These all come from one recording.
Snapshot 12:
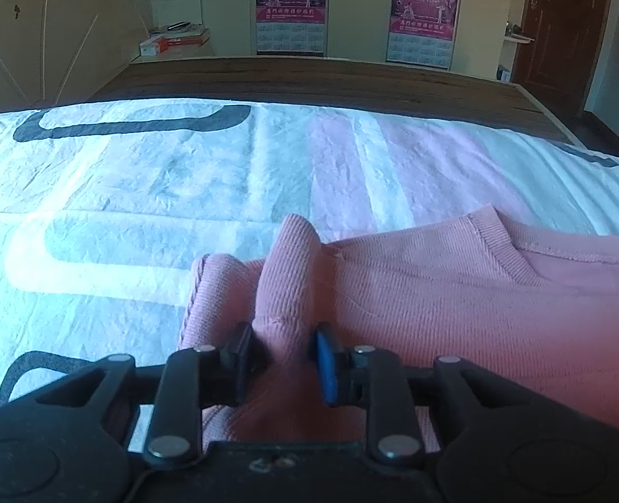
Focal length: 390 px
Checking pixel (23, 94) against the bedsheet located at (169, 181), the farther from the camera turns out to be pixel (23, 94).
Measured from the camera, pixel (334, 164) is 27.8 cm away.
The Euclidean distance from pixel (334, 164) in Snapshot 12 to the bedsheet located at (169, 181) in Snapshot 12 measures 11.8 cm.
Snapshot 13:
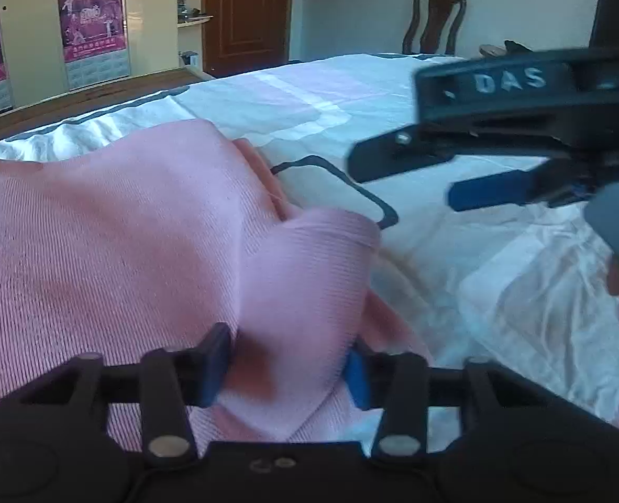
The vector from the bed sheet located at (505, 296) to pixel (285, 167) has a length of 19.9 cm.
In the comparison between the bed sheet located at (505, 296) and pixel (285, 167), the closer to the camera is the bed sheet located at (505, 296).
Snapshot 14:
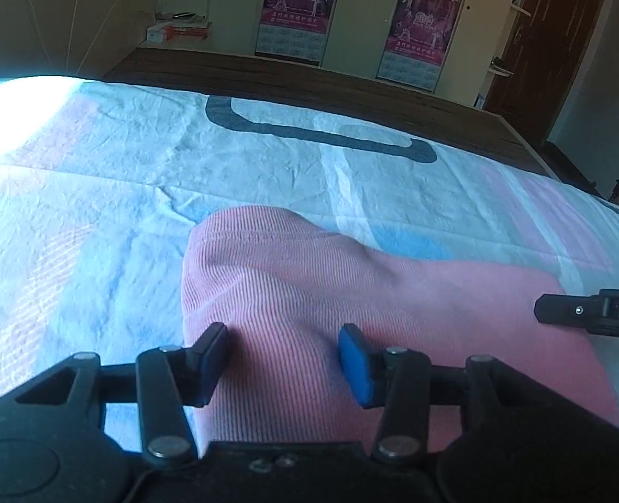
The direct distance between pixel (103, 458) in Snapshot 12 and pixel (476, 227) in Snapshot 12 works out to 21.8 cm.
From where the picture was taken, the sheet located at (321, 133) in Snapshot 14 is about 38.1 cm away.
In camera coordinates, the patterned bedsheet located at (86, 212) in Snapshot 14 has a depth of 22.7 cm.
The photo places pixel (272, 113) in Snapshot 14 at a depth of 38.8 cm.
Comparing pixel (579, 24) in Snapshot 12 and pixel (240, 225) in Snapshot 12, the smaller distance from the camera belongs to pixel (240, 225) in Snapshot 12.
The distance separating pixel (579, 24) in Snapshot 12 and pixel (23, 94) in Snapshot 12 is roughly 354.8 cm.
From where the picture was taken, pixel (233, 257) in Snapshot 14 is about 17.7 cm away.
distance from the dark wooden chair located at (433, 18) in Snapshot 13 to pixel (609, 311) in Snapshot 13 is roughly 245.9 cm
